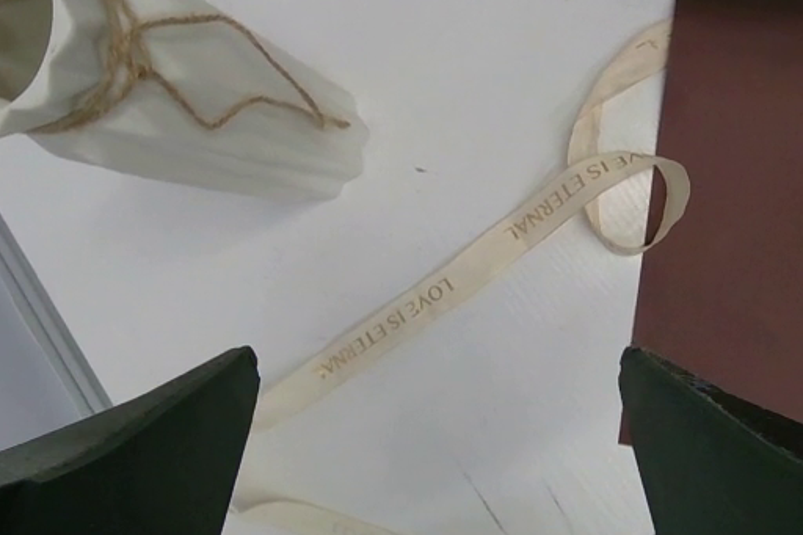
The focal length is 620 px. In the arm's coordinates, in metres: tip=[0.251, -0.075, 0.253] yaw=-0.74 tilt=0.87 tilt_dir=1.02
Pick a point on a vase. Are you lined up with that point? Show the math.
Vase: at (29, 33)
Spot straight below the gripper: (525, 304)
Gap right in the picture ≈ -0.156 m
Gap up in the picture ≈ 0.105 m
Picture right, in the arm's axes = (cos(yaw), sin(yaw)) = (cos(-0.74), sin(-0.74)) = (0.738, -0.674)
Picture up, in the arm's axes = (-sin(yaw), cos(yaw)) = (0.674, 0.738)
Move = gap right × picture right + gap up × picture up = -0.156 × (0.738, -0.674) + 0.105 × (0.674, 0.738) = (-0.044, 0.183) m
New position = tip + move = (0.251, -0.075) + (-0.044, 0.183) = (0.207, 0.108) m
Distance to move = √((-0.044)² + 0.183²) = 0.188 m
Lined up (within 0.02 m)? 0.188 ≥ 0.02, so no
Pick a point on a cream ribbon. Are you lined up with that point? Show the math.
Cream ribbon: at (593, 171)
Spot straight below the gripper: (525, 304)
Gap right in the picture ≈ 0.041 m
Gap up in the picture ≈ 0.081 m
Picture right, in the arm's axes = (cos(yaw), sin(yaw)) = (cos(-0.74), sin(-0.74)) = (0.738, -0.674)
Picture up, in the arm's axes = (-sin(yaw), cos(yaw)) = (0.674, 0.738)
Move = gap right × picture right + gap up × picture up = 0.041 × (0.738, -0.674) + 0.081 × (0.674, 0.738) = (0.085, 0.032) m
New position = tip + move = (0.251, -0.075) + (0.085, 0.032) = (0.336, -0.043) m
Distance to move = √(0.085² + 0.032²) = 0.091 m
Lined up (within 0.02 m)? 0.091 ≥ 0.02, so no
